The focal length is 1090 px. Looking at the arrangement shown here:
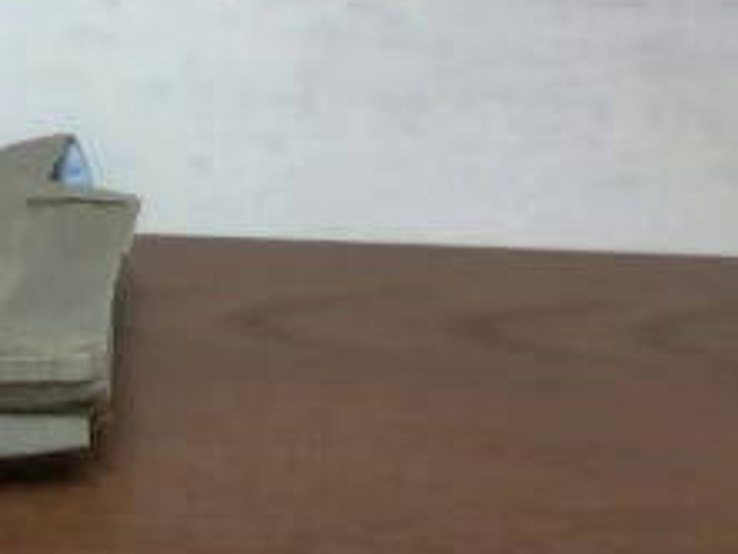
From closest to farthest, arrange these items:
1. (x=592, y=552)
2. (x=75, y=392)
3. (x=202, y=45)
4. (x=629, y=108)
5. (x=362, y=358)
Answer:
(x=75, y=392) < (x=592, y=552) < (x=362, y=358) < (x=202, y=45) < (x=629, y=108)

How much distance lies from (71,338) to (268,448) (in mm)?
102

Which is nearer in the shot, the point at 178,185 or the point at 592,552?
the point at 592,552

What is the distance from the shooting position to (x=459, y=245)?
2.076ft

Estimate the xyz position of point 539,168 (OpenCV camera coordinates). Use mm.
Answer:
(89, -57, 620)

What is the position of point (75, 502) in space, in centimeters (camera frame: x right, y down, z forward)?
(-10.7, 8.1, 37.8)

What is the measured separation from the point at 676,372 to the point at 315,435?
189 mm

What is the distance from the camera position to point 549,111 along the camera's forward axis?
1.989ft

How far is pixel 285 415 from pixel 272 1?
0.716ft

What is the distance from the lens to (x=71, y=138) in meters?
0.534

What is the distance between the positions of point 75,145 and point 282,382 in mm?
181

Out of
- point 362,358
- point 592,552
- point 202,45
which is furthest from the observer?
point 202,45

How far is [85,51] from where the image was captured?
542 millimetres

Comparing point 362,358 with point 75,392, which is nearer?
point 75,392

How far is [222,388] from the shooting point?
462 mm

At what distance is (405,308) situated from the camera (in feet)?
1.821

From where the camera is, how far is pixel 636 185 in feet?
2.083

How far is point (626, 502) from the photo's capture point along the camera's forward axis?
0.431 meters

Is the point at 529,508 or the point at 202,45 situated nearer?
the point at 529,508

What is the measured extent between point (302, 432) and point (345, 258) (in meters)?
0.176

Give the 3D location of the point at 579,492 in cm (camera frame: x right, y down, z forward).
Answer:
(8.0, 8.4, 43.3)

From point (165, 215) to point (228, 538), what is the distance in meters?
0.257

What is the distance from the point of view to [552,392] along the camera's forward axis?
0.498m
